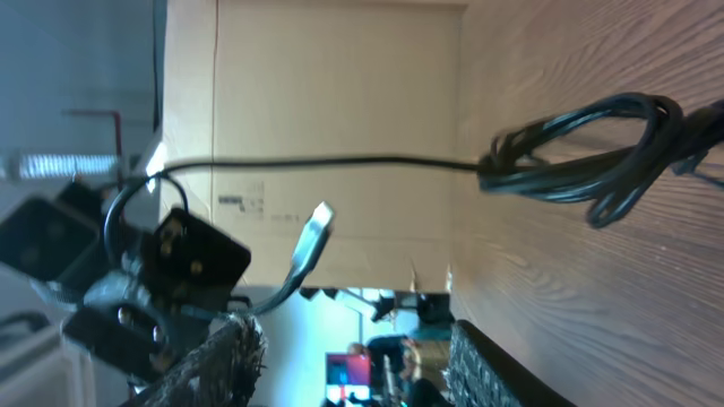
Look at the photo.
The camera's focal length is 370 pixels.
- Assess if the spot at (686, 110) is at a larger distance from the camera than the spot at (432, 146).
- No
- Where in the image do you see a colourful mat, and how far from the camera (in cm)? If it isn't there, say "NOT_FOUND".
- NOT_FOUND
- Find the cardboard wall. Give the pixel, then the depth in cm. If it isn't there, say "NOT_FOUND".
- (341, 103), 101.8 cm
